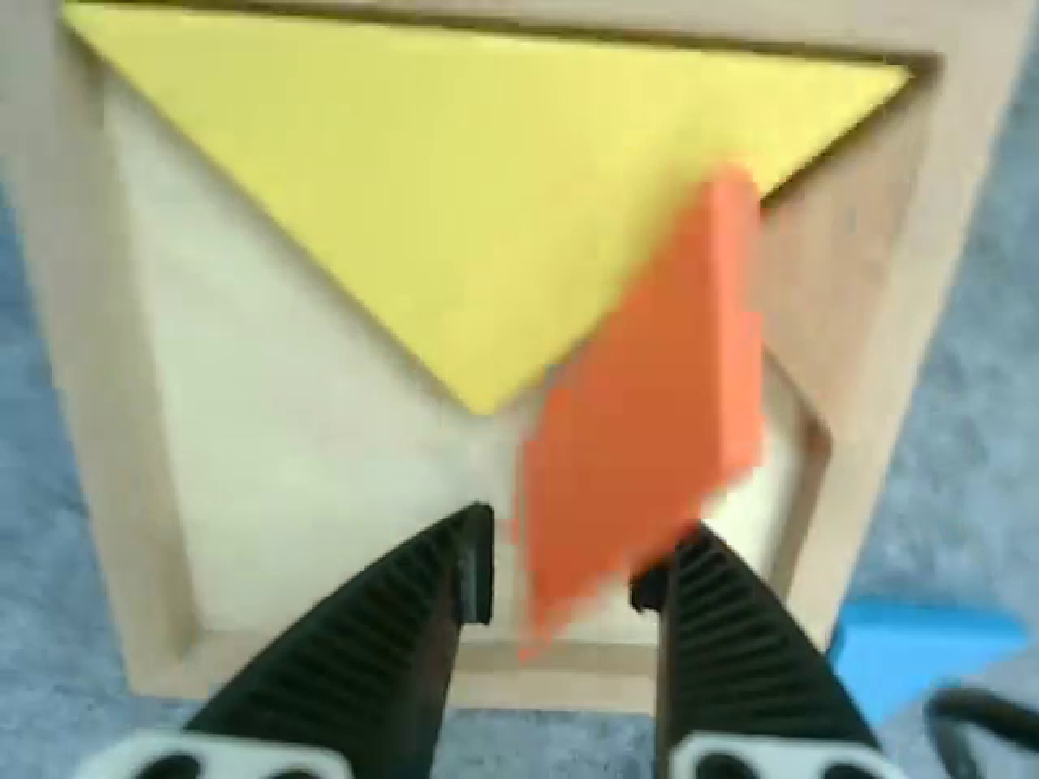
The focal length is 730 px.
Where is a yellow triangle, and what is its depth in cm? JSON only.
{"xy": [469, 197], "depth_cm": 7.9}
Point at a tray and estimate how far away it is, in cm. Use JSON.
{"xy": [73, 404], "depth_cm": 9.0}
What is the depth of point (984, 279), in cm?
9.5
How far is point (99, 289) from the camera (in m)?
0.089
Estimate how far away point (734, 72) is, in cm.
7.3
